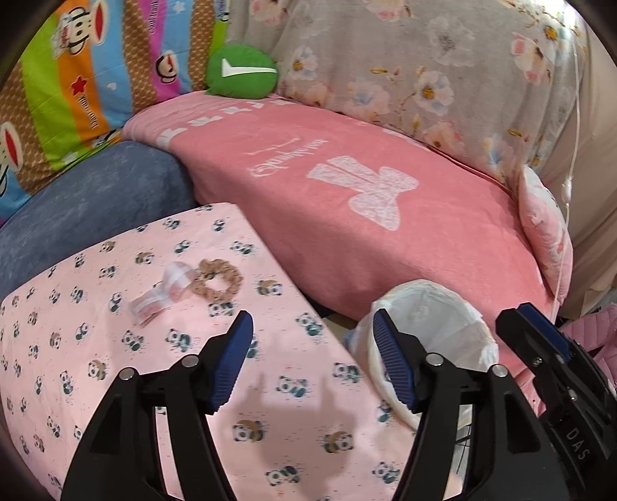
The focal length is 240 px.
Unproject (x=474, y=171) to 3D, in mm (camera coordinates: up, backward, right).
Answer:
(321, -744, 639)

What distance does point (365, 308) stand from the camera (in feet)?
1.547

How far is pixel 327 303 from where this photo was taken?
521 millimetres

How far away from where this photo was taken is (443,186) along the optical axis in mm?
589

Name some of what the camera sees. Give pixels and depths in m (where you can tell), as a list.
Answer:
- pink blanket [347, 162]: 0.554 m
- panda-print cloth [80, 404]
- crumpled clear wrapper [162, 290]
- tan scrunchie [217, 279]: 0.323 m

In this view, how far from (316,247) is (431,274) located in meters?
0.219

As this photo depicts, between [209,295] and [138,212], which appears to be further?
[138,212]

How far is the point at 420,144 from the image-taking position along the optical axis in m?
0.817

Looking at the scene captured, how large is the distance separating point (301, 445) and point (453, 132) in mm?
1005

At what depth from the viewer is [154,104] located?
2.160 feet

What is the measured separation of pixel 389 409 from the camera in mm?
237

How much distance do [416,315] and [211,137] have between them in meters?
0.653

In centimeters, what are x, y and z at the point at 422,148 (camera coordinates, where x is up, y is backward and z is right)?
(40.1, -78.1, 41.7)

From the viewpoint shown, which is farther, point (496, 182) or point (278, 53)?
point (278, 53)

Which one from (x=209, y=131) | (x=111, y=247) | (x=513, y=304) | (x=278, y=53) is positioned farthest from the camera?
(x=278, y=53)

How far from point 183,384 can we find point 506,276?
57.4 centimetres

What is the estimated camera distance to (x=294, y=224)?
45.3cm

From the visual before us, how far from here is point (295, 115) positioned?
770mm
